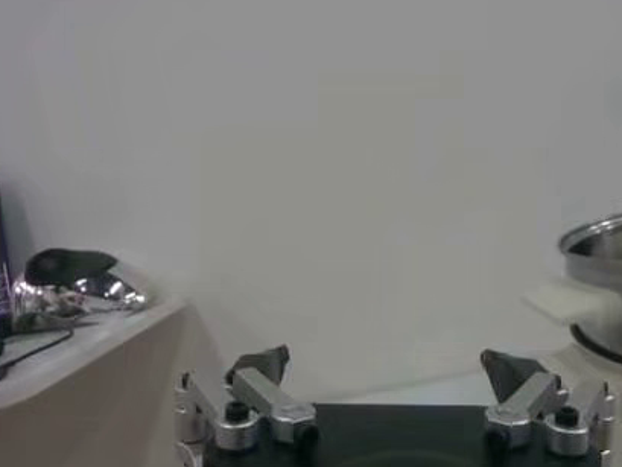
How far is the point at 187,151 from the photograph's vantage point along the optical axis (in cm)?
76.1

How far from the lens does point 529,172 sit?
67.5 centimetres

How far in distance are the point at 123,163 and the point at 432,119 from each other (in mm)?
460

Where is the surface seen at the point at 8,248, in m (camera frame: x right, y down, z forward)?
(-0.450, 0.023, 0.802)

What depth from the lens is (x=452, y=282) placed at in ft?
2.330

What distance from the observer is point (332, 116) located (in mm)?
718

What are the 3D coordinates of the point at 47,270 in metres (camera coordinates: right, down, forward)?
(-0.355, 0.050, 0.724)

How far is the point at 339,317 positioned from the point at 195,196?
0.914 ft

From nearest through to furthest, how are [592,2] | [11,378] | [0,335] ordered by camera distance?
1. [11,378]
2. [592,2]
3. [0,335]

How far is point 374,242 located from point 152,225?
1.099 ft

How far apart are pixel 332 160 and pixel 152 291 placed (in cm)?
32.7

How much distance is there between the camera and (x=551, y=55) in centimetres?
65.5

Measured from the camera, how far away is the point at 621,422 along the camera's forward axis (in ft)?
1.093

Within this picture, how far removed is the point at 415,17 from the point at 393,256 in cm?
33.7

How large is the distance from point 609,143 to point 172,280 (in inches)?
26.21

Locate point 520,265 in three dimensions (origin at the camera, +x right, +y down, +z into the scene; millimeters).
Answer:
(302, 46, 690)

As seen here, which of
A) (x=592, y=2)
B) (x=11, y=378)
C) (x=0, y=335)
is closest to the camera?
(x=11, y=378)

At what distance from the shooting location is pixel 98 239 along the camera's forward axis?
0.801 metres

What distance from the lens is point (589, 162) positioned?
25.91 inches

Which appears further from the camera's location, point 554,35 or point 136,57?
point 136,57

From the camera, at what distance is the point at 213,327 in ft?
2.574

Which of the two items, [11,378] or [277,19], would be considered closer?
[11,378]

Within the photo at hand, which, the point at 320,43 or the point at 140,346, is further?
the point at 140,346
